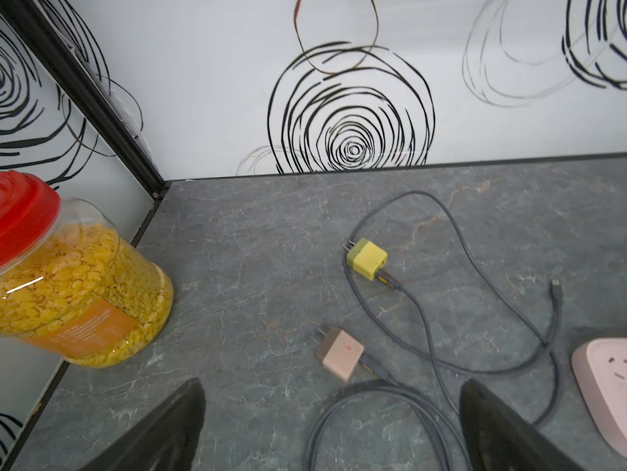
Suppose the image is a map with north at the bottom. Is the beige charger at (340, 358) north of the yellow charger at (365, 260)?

Yes.

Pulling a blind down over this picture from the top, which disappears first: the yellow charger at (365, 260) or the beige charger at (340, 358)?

The yellow charger.

